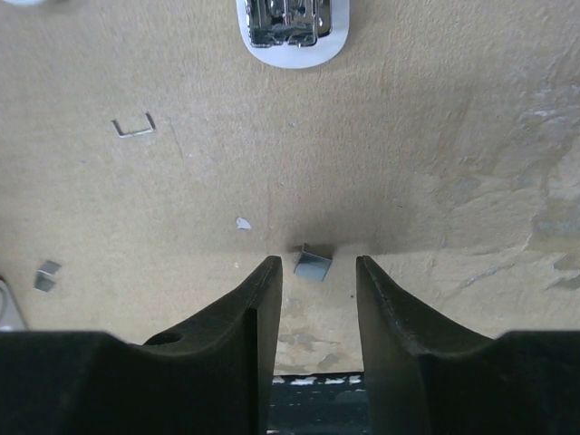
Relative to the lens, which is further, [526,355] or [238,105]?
[238,105]

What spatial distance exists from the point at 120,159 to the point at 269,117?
2.21 inches

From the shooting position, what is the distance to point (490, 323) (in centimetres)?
17.1

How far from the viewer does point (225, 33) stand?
11.7 centimetres

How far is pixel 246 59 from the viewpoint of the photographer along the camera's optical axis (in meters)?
0.120

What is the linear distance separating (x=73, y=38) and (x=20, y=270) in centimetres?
11.0

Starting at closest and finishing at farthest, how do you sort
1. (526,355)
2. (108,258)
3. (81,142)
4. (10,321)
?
1. (526,355)
2. (81,142)
3. (108,258)
4. (10,321)

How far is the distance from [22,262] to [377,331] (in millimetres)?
162

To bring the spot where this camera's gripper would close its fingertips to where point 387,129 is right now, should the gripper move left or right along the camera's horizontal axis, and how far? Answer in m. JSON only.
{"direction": "right", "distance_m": 0.021}

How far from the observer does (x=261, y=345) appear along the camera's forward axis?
94mm

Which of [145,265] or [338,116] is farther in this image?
[145,265]

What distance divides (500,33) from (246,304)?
0.336ft

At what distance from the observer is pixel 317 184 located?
0.141 metres

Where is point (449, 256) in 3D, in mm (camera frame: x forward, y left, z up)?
(153, -64, -16)

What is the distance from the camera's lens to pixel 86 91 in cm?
13.1

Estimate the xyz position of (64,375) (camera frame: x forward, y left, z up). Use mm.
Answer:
(34, 18, -13)

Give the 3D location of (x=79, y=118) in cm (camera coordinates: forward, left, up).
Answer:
(13.7, 7.0, 3.3)

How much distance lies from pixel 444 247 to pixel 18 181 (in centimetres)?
16.3

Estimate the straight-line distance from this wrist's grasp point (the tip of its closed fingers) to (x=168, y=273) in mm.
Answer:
67

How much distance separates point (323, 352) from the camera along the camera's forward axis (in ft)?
0.633

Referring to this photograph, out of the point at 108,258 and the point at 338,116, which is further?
the point at 108,258

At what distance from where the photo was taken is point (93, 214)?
0.159 metres

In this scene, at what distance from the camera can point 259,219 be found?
0.152 meters

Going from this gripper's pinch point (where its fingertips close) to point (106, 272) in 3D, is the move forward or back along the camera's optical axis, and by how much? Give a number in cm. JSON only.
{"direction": "forward", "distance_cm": 2.7}

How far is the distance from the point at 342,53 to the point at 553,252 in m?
0.113

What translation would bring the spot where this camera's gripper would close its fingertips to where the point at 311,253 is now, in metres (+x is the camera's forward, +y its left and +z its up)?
(0.010, 0.002, 0.003)

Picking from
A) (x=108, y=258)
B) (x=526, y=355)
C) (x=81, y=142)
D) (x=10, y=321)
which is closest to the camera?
(x=526, y=355)
